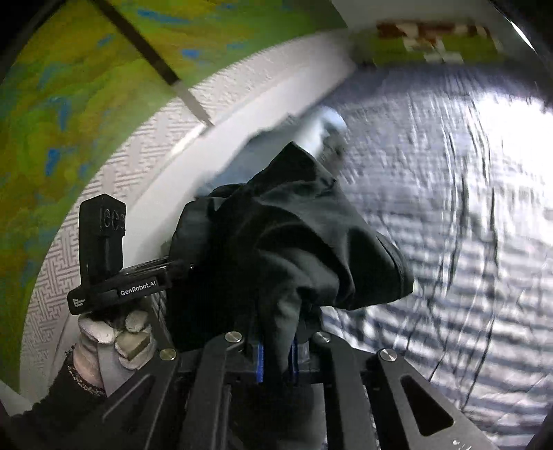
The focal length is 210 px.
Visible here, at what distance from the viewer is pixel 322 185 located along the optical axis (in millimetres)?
131

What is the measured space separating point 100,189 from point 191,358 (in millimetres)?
656

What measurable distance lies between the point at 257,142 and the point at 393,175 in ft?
0.981

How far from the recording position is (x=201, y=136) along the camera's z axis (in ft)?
2.143

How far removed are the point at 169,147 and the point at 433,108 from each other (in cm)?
77.3

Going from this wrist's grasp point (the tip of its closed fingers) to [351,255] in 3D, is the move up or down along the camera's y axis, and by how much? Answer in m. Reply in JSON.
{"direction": "up", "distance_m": 0.026}

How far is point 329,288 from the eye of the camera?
10.3cm

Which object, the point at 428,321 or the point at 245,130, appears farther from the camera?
the point at 245,130

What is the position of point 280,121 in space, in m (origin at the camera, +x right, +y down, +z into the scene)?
(0.017, -0.511, 0.846)

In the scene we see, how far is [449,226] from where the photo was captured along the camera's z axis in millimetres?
206

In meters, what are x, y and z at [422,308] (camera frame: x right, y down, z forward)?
(0.152, 0.073, 0.178)

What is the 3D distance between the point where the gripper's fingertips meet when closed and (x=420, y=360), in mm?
159

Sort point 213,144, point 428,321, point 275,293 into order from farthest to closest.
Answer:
point 213,144
point 428,321
point 275,293

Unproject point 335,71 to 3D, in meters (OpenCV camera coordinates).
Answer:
(0.352, -0.999, 0.973)

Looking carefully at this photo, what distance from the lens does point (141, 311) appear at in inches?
7.06

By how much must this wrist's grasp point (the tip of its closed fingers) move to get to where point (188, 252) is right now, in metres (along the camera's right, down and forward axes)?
(-0.078, -0.024, 0.048)

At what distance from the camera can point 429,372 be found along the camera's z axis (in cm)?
13.2

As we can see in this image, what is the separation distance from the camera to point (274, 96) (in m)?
0.780

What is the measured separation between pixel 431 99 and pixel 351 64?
1.035m

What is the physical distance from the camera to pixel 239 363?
0.067m

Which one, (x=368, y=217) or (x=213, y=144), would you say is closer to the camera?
(x=368, y=217)

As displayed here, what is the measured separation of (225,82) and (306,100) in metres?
0.451

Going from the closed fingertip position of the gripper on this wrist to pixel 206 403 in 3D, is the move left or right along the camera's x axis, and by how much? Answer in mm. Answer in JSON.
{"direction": "left", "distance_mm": 20}

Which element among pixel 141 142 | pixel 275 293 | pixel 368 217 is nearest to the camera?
pixel 275 293

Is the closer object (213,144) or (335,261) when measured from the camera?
(335,261)

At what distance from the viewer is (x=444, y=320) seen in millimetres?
153

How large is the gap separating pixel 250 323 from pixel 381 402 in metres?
0.063
